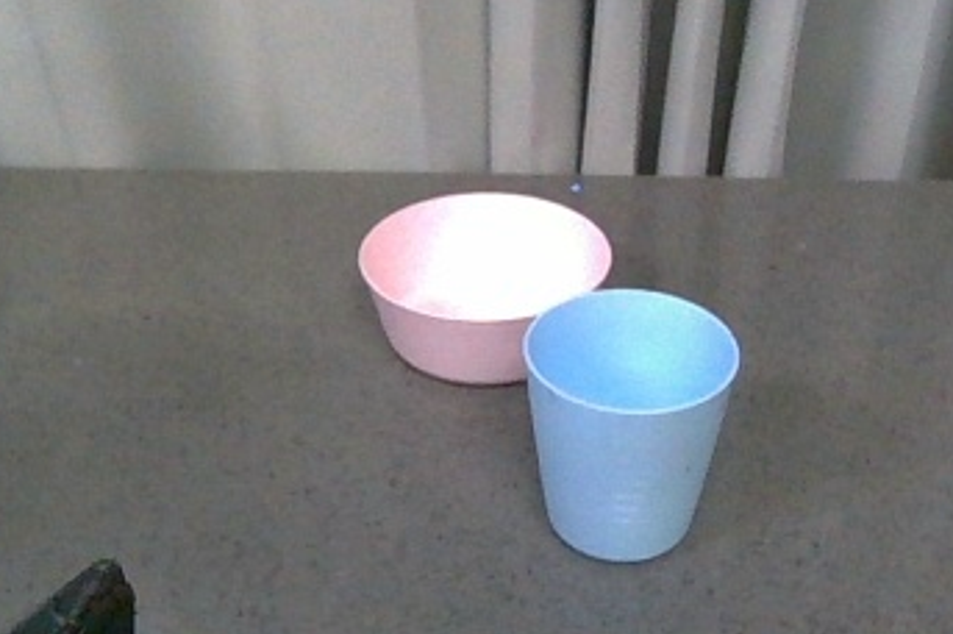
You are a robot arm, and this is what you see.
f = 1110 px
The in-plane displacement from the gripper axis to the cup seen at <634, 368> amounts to 4.6 centimetres to the right and 15.9 centimetres down.
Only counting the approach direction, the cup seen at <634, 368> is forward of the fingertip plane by 29.6 centimetres.
